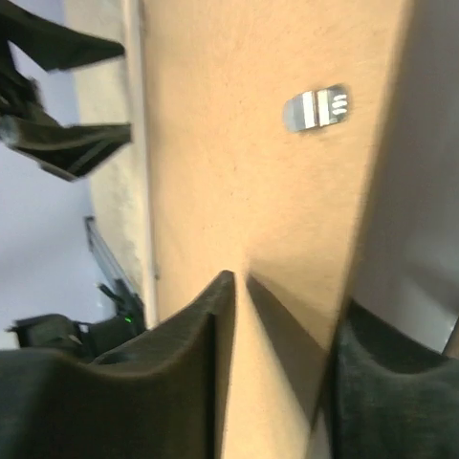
Question: what's the side-to-side gap from the fingers to the small metal clip
Use cm. Reply in plain English.
Answer: The side offset from the fingertips to the small metal clip works out to 1.1 centimetres to the right.

